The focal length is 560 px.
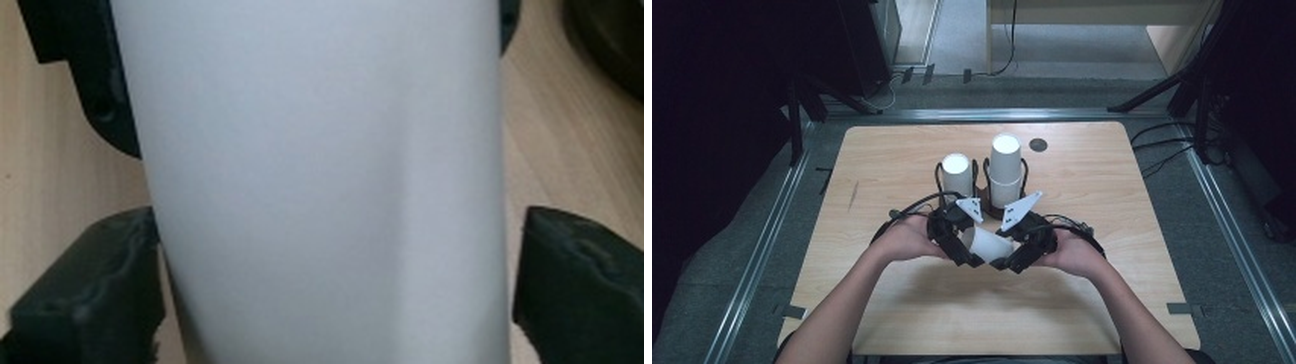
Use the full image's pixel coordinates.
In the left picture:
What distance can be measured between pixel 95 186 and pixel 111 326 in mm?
126

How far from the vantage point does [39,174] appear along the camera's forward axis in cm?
18.6

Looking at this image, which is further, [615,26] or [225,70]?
[615,26]

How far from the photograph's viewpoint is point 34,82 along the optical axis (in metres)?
0.204

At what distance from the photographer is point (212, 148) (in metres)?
0.067

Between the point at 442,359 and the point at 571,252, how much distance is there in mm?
23

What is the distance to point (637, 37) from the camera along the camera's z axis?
18.2cm

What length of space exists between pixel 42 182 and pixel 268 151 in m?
0.150

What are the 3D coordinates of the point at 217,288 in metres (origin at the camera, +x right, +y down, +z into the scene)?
(-0.014, 0.014, 0.073)

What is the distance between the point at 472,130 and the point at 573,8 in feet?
0.498

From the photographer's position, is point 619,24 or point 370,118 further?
point 619,24

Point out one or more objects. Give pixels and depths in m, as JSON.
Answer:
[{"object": "paper cup", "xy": [317, 164], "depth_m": 0.064}]

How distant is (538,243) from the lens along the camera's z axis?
0.270 feet

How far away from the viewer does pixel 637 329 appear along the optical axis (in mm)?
66

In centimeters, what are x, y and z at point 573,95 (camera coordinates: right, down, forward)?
(8.2, -2.8, 18.7)

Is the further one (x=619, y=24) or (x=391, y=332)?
(x=619, y=24)

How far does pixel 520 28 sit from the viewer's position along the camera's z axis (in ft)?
0.658

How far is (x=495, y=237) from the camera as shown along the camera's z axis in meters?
0.075
